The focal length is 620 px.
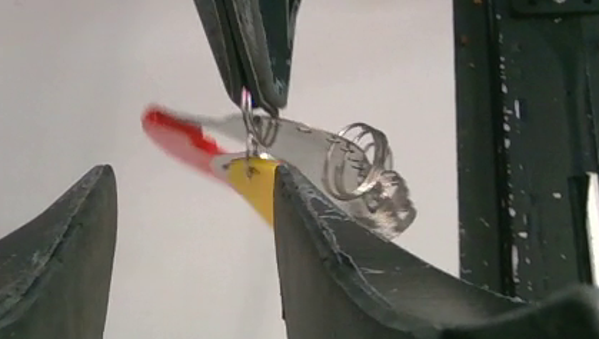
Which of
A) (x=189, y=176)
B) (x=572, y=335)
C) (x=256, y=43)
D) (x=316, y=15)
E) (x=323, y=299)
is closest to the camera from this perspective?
(x=572, y=335)

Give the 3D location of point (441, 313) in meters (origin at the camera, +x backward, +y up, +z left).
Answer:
(-0.070, -0.015, -0.015)

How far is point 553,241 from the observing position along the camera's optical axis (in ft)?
1.528

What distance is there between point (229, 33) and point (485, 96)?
1.332ft

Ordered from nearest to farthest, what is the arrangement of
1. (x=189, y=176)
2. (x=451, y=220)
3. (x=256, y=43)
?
(x=256, y=43), (x=451, y=220), (x=189, y=176)

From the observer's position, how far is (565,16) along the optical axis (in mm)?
521

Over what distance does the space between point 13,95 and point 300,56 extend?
0.291 meters

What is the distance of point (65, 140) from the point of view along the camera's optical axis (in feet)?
1.812

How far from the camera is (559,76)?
507mm

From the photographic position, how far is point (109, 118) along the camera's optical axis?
0.555 m

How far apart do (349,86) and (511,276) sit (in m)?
0.190

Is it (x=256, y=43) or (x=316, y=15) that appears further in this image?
(x=316, y=15)

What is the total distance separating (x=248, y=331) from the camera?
0.474 m

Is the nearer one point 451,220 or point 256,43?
point 256,43

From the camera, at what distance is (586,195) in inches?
18.65

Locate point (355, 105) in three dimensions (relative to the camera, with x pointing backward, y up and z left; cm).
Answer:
(-52.7, 5.5, -4.5)

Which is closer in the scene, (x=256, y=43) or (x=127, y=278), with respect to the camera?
(x=256, y=43)

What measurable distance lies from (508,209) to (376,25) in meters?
0.190

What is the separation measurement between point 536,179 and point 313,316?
419 mm

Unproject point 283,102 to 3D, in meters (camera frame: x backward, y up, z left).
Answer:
(-0.160, 0.018, 0.004)

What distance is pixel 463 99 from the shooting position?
520 millimetres

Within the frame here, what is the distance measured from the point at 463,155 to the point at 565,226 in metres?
0.084

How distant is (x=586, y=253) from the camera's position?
0.460m
